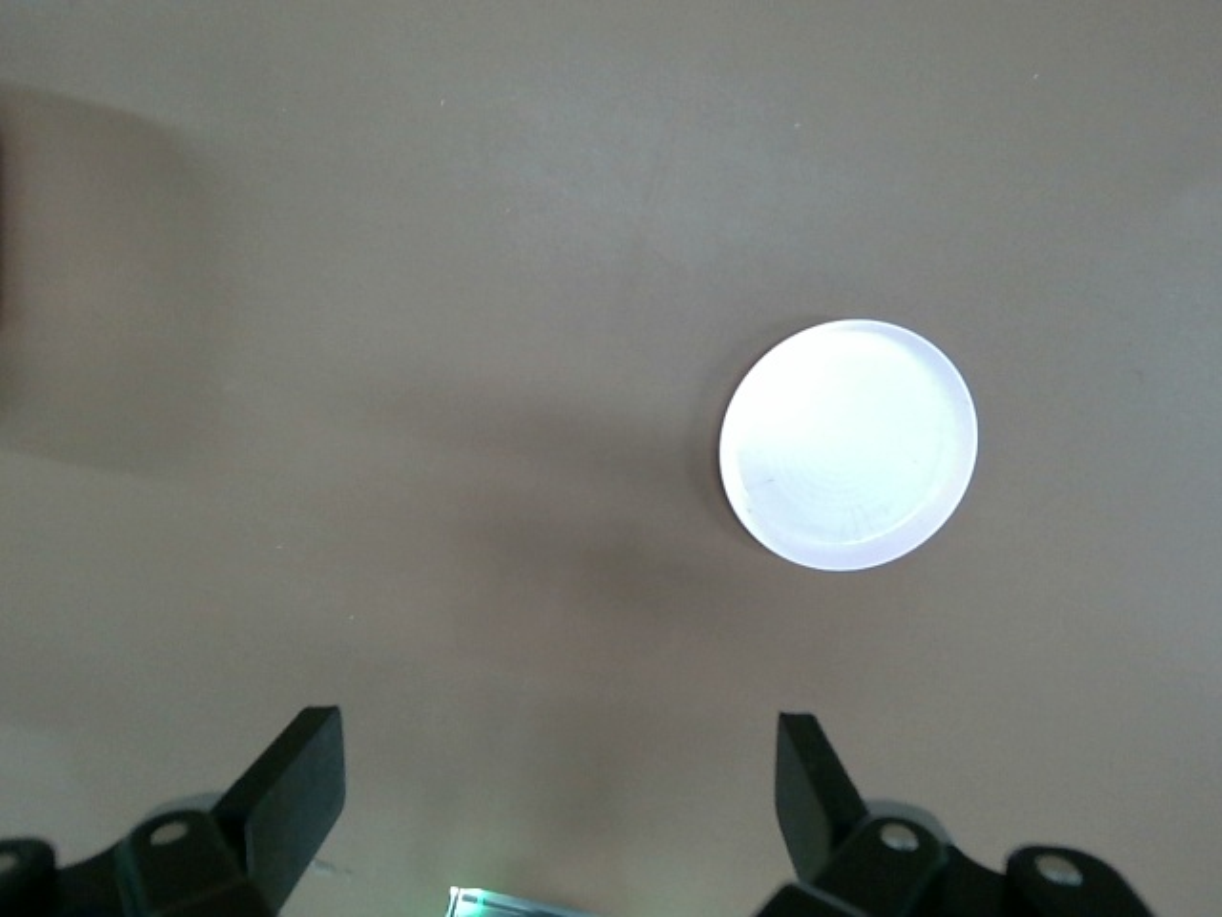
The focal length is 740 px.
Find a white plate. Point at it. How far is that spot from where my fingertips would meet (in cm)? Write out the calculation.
Where the fingertips would meet: pixel (567, 730), depth ≈ 16.4 cm
White plate: pixel (850, 425), depth ≈ 54.4 cm
Forward = object depth − fingertip depth = 54.4 − 16.4 = 38.0 cm
Right of the fingertips ≈ 18.4 cm
Down from the fingertips ≈ -8.7 cm
Total distance = √(forward² + right² + down²) = √(38.0² + 18.4² + (-8.7)²) = 43.1 cm
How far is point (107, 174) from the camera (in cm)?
51.4
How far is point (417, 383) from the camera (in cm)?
54.5
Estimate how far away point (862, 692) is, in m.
0.60
